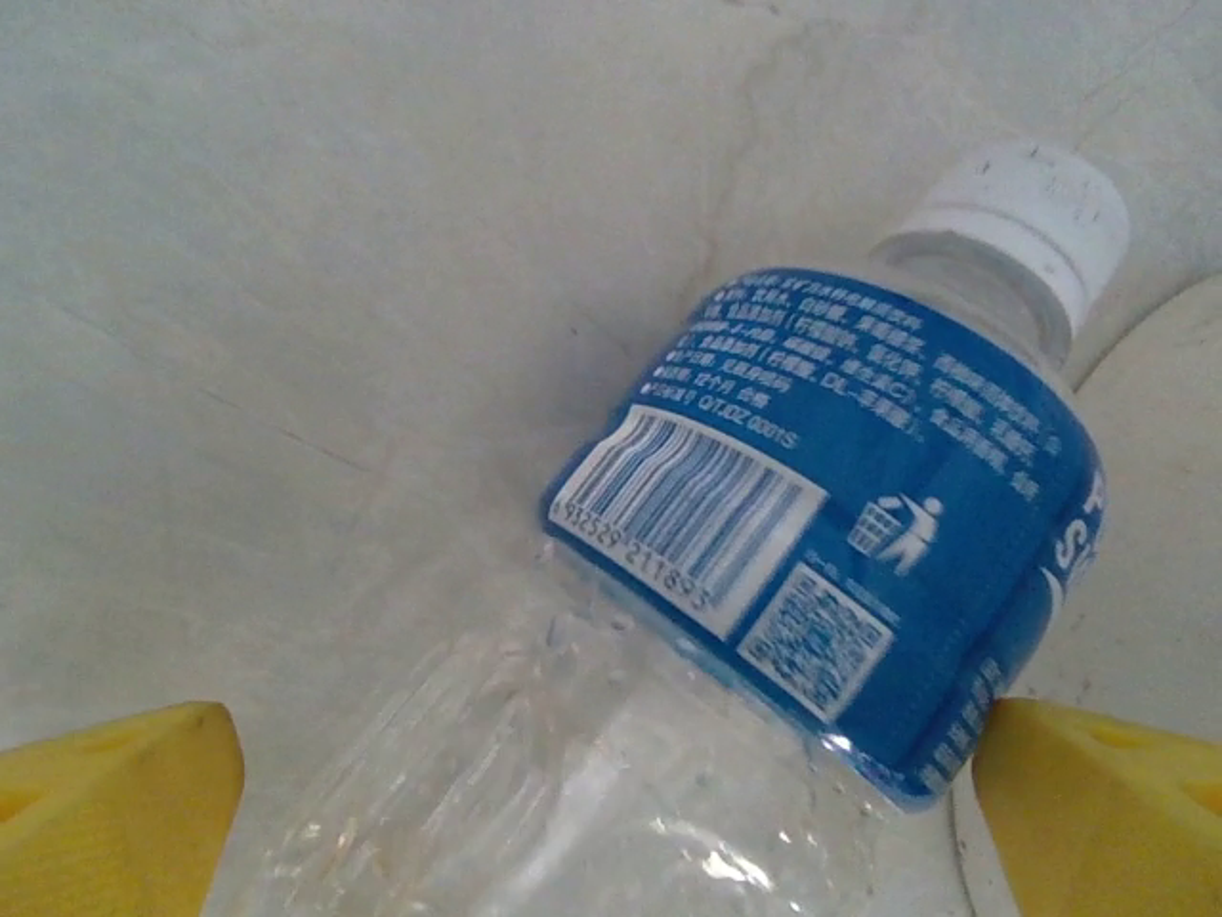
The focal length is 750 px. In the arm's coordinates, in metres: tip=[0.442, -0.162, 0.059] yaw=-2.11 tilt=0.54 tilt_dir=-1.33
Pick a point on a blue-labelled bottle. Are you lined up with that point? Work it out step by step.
Blue-labelled bottle: at (825, 526)
Where the gripper would land: (518, 651)
Gap right in the image ≈ 0.013 m
Gap up in the image ≈ 0.030 m
Image right, in the arm's axes = (cos(yaw), sin(yaw)) = (cos(-2.11), sin(-2.11)) = (-0.513, -0.858)
Image up, in the arm's axes = (-sin(yaw), cos(yaw)) = (0.858, -0.513)
Move = gap right · image right + gap up · image up = 0.013 · (-0.513, -0.858) + 0.030 · (0.858, -0.513) = (0.019, -0.027) m
Goal = tip + move = (0.442, -0.162) + (0.019, -0.027) = (0.461, -0.189) m
Distance to move = √(0.019² + (-0.027)²) = 0.033 m
Lined up (within 0.02 m)? 0.033 ≥ 0.02, so no
